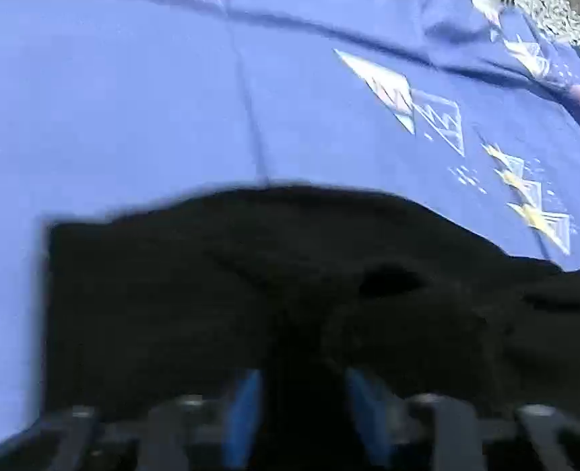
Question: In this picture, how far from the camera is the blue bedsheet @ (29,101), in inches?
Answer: 10.4 in

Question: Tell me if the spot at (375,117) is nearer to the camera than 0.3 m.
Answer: no

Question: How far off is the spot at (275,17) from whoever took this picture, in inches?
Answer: 17.4 in

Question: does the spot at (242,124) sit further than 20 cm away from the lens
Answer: yes

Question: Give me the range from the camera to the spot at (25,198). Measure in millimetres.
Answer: 227 mm

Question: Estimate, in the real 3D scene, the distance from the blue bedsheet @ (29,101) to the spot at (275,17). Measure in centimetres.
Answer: 25.8 cm

